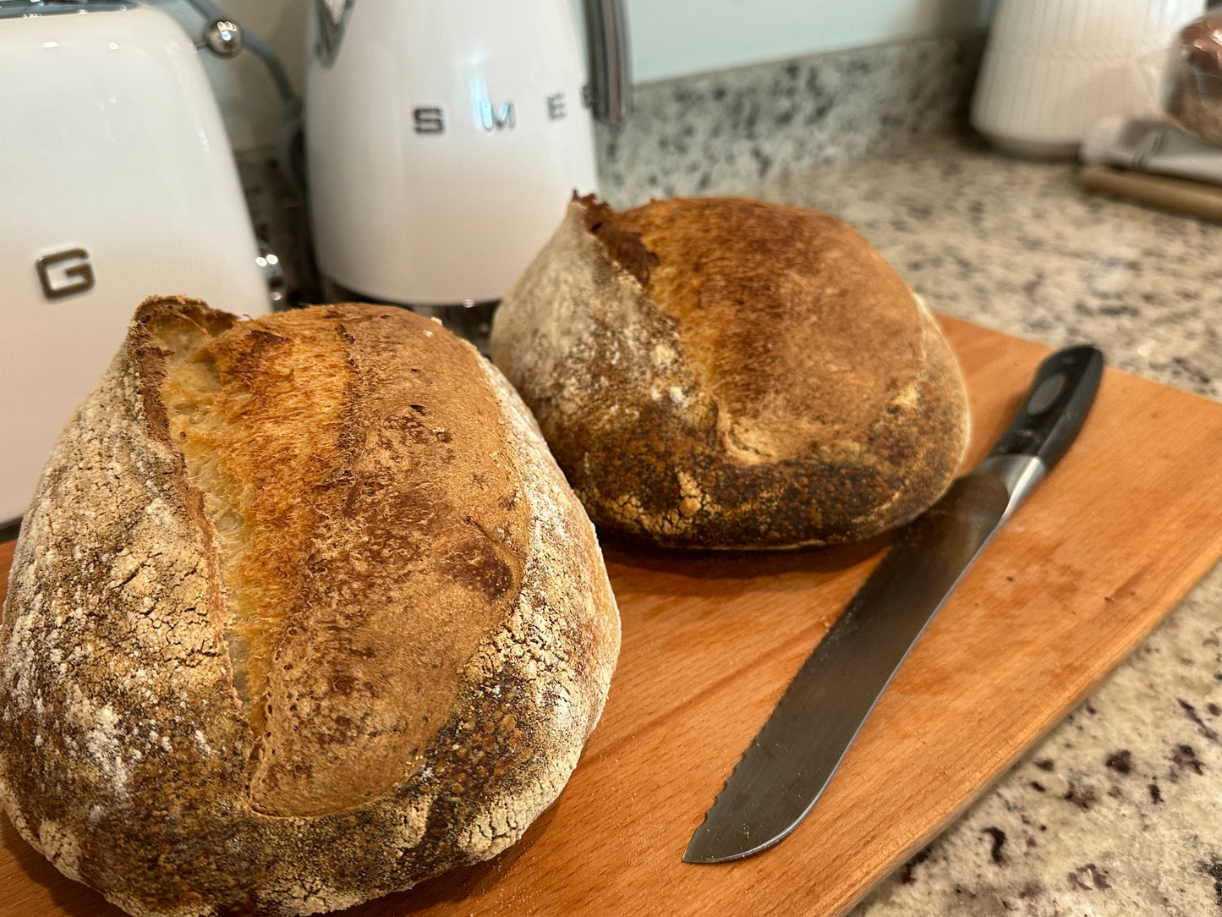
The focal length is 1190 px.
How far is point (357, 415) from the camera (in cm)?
41.6
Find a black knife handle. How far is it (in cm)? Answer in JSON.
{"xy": [1054, 405], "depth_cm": 58.6}
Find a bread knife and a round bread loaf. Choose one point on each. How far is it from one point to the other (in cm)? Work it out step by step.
Bread knife: at (889, 621), depth: about 49.1 cm
Round bread loaf: at (732, 373), depth: about 49.8 cm
Difference across the image: about 12.1 cm
Depth difference = 49.8 - 49.1 = 0.7 cm
Straight-line distance = sqrt(difference across the image^2 + depth difference^2) = sqrt(12.1^2 + 0.7^2) = 12.1 cm
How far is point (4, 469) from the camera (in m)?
0.52
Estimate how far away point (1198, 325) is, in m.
0.72
